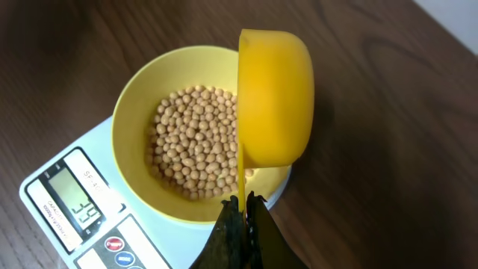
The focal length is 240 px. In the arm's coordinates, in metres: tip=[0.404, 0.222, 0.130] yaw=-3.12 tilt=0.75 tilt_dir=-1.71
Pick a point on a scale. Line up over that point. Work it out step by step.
Scale: at (107, 232)
Where the gripper would land: (236, 222)
Offset right in the picture ~ -0.087 m
Offset up in the picture ~ -0.013 m
Picture right, in the arm's axes = (cos(yaw), sin(yaw)) = (cos(-3.12), sin(-3.12)) = (-1.000, -0.022)
Picture up, in the arm's axes = (-sin(yaw), cos(yaw)) = (0.022, -1.000)
Move = offset right * picture right + offset up * picture up = -0.087 * (-1.000, -0.022) + (-0.013) * (0.022, -1.000) = (0.087, 0.015) m
New position = tip + move = (0.404, 0.222) + (0.087, 0.015) = (0.491, 0.237) m
Distance to move = sqrt(0.087**2 + 0.015**2) = 0.088 m
Lined up before the move (within 0.02 m)? 0.088 >= 0.02, so no
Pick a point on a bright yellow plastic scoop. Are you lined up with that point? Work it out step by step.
Bright yellow plastic scoop: at (276, 74)
Where the gripper would land: (236, 222)
Offset right in the picture ~ 0.012 m
Offset up in the picture ~ 0.055 m
Picture right, in the arm's axes = (cos(yaw), sin(yaw)) = (cos(-3.12), sin(-3.12)) = (-1.000, -0.022)
Picture up, in the arm's axes = (-sin(yaw), cos(yaw)) = (0.022, -1.000)
Move = offset right * picture right + offset up * picture up = 0.012 * (-1.000, -0.022) + 0.055 * (0.022, -1.000) = (-0.011, -0.055) m
New position = tip + move = (0.404, 0.222) + (-0.011, -0.055) = (0.393, 0.167) m
Distance to move = sqrt((-0.011)**2 + (-0.055)**2) = 0.056 m
Lined up (within 0.02 m)? 0.056 >= 0.02, so no
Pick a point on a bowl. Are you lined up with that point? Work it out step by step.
Bowl: at (198, 64)
Where the gripper would land: (236, 222)
Offset right in the picture ~ -0.021 m
Offset up in the picture ~ 0.108 m
Picture right, in the arm's axes = (cos(yaw), sin(yaw)) = (cos(-3.12), sin(-3.12)) = (-1.000, -0.022)
Picture up, in the arm's axes = (-sin(yaw), cos(yaw)) = (0.022, -1.000)
Move = offset right * picture right + offset up * picture up = -0.021 * (-1.000, -0.022) + 0.108 * (0.022, -1.000) = (0.023, -0.108) m
New position = tip + move = (0.404, 0.222) + (0.023, -0.108) = (0.427, 0.114) m
Distance to move = sqrt(0.023**2 + (-0.108)**2) = 0.110 m
Lined up (within 0.02 m)? 0.110 >= 0.02, so no
